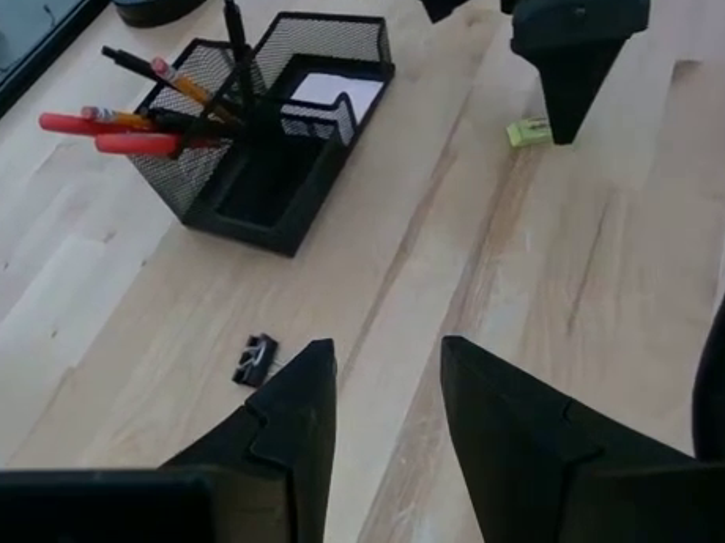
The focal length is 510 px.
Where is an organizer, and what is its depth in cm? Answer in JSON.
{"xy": [243, 188], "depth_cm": 40.6}
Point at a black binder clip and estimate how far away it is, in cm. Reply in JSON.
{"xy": [260, 347], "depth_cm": 32.9}
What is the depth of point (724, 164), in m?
0.331
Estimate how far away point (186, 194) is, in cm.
38.6
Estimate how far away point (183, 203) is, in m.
0.389
